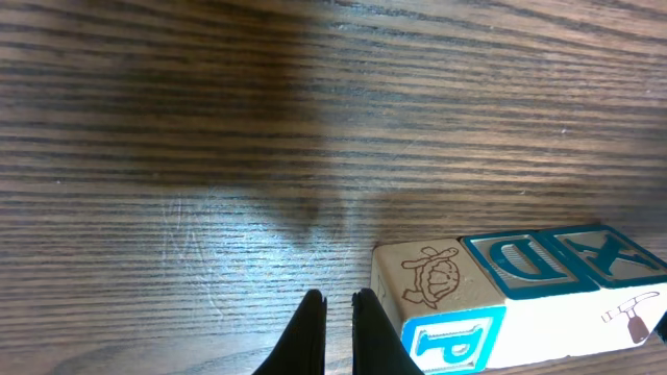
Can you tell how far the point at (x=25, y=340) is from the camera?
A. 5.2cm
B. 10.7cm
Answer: B
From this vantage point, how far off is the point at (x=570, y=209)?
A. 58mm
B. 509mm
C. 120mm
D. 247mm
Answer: C
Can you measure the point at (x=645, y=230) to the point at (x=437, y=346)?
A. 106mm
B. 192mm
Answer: A
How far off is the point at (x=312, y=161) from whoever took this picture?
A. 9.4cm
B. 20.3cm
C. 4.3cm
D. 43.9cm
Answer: A
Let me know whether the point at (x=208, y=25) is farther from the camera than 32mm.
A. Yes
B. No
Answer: A
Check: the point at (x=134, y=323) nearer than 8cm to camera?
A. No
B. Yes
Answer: A
